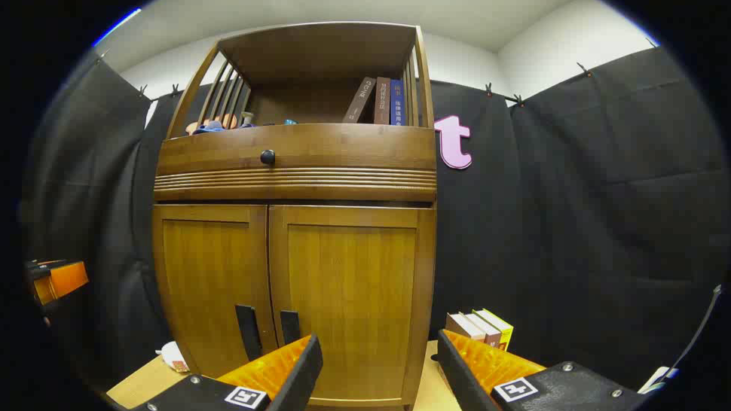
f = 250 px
Depth-wise, how much farther is the point at (504, 111) than the point at (377, 330)?
[a] 48.9 cm
[b] 76.9 cm
Answer: [b] 76.9 cm
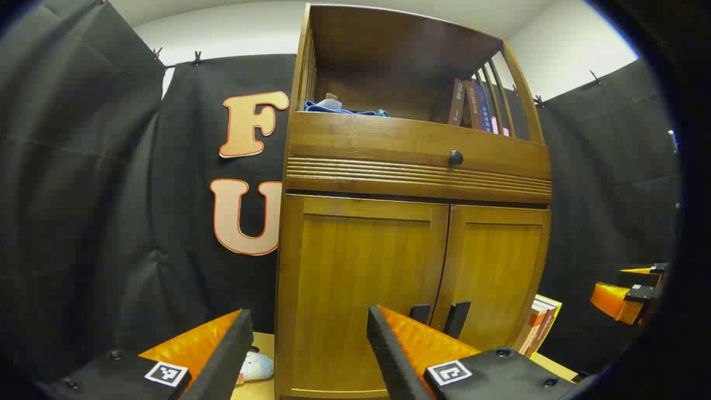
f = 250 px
Depth-wise, how much farther is the point at (206, 24) than the point at (324, 223)?
[a] 41.3 cm
[b] 18.8 cm
[c] 199.3 cm
[d] 90.7 cm
Answer: [a] 41.3 cm
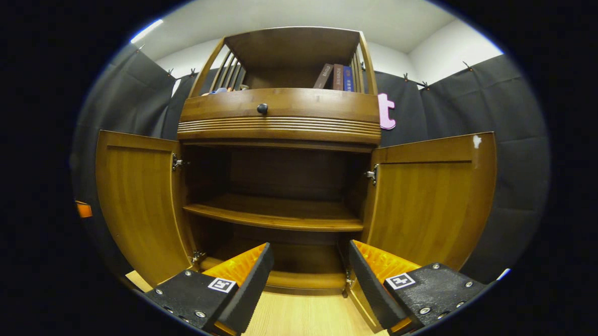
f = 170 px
Depth-wise, how much farther is the point at (270, 66) than the bare inner shelf at (276, 217)?
[a] 30.3 cm
[b] 14.6 cm
Answer: [a] 30.3 cm
